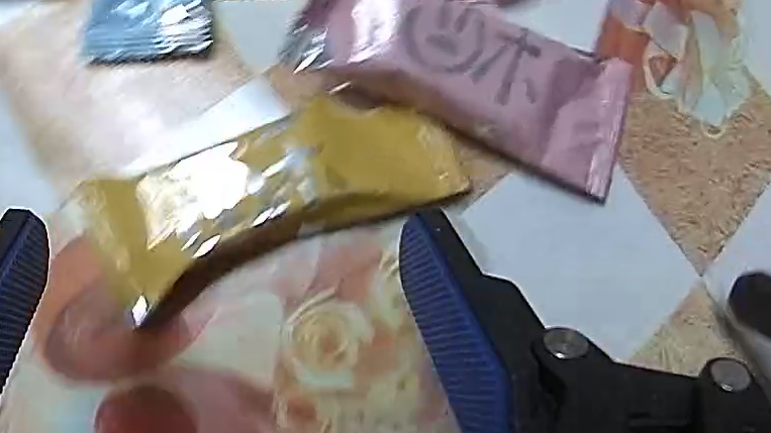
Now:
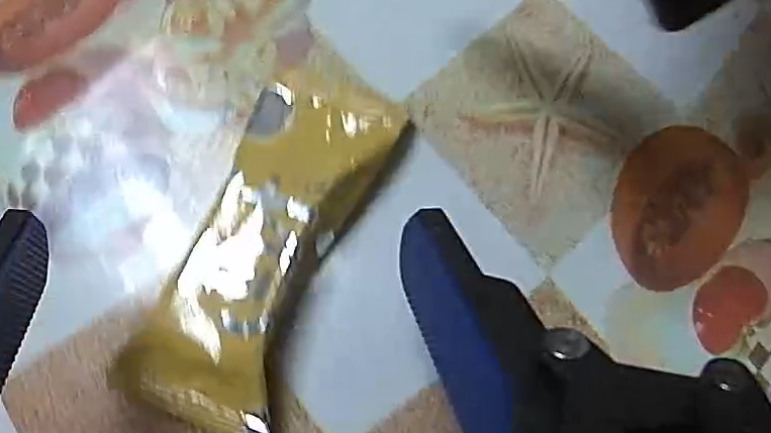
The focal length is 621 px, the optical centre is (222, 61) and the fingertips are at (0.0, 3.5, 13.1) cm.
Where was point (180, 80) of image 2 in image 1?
[305, 419]
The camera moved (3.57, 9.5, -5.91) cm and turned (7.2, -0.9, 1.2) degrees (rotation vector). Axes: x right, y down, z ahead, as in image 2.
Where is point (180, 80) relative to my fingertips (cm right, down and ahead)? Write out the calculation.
Match in image 1: (305, 419)
Lens distortion: too large to triangulate
Depth by eye ≈ 17.6 cm
Right of the camera = (x - centre x) * depth / focal length = (180 - 222) * 17.6 / 621 = -1.2 cm
Down from the camera = (y - centre y) * depth / focal length = (80 - 61) * 17.6 / 621 = 0.5 cm
From the fingertips = (right, down, depth) - fingertips = (-1.2, 0.5, 17.6) - (0.0, 3.5, 13.1) = (-1.2, -3.0, 4.5) cm
Would the fingertips close on that exact spot? no
